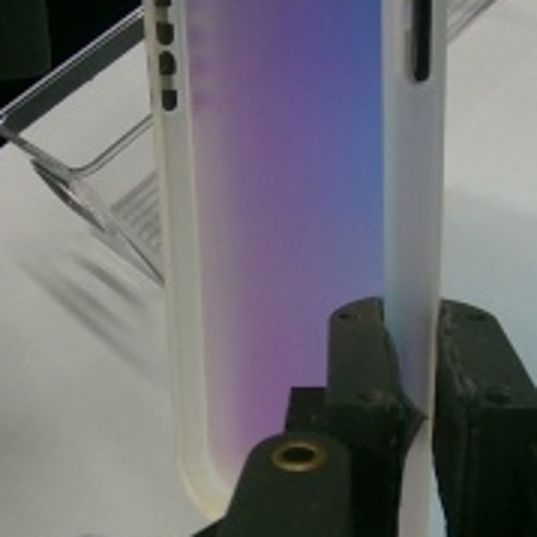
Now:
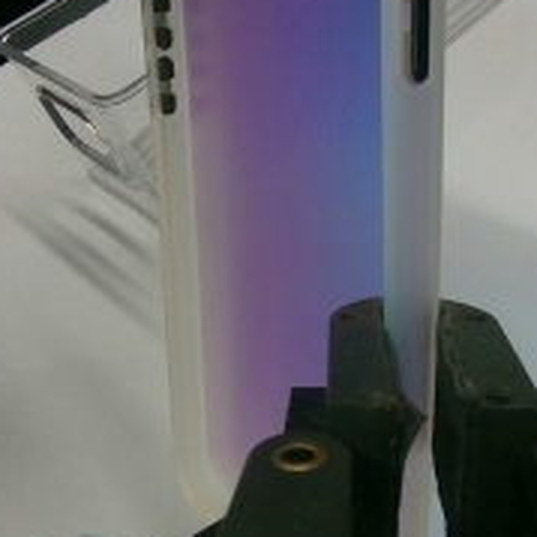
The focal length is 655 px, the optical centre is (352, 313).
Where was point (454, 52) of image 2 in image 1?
hidden
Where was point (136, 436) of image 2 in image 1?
[126, 470]
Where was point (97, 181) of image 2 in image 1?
[97, 236]
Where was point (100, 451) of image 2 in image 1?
[95, 485]
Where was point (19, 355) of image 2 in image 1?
[30, 400]
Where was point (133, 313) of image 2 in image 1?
[126, 356]
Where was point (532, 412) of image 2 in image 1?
on the gripper
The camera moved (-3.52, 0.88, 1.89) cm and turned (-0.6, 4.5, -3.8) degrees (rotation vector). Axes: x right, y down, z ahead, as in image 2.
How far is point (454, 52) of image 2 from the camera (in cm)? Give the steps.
Match in image 1: hidden, so can't triangulate
Depth ≈ 31.6 cm
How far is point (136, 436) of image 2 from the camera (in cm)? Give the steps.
Match in image 1: (126, 470)
Lens distortion: small
With the camera's turn undone = (126, 470) rotated by (0.6, -4.5, 3.8) degrees = (57, 450)
Disparity in x = 57 - 136 = -79 px
Pixels from centre = 57 - 352 = -295 px
Depth = (focal length * move right - pixels from centre * move ahead) / disparity = (655 * (-3.52) - (-295) * 1.89) / (-79) = (-2305.6 - (-557.55)) / (-79) = -1748.05 / (-79) = 22.1 cm
